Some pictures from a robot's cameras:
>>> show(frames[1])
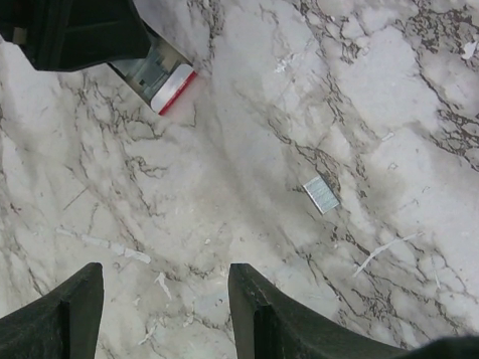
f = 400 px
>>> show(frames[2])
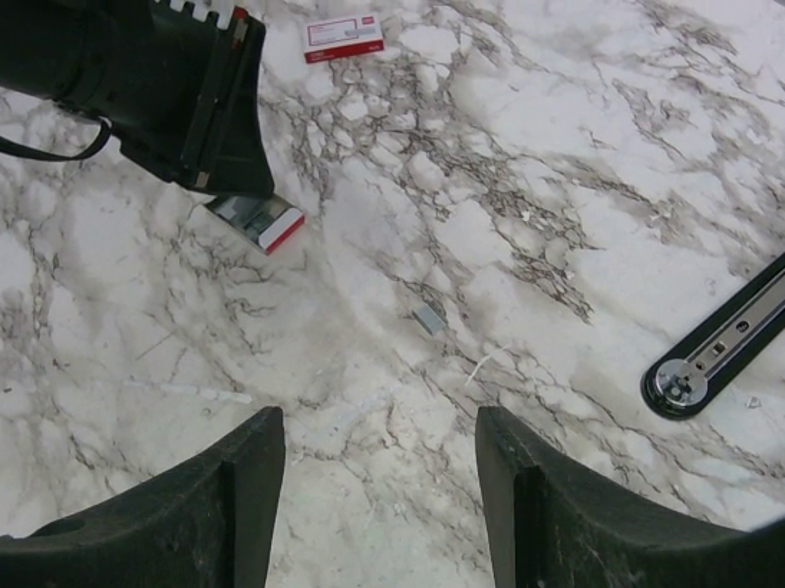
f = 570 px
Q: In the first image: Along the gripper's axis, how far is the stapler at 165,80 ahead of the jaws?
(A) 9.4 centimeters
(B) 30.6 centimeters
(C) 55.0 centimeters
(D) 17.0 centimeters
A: D
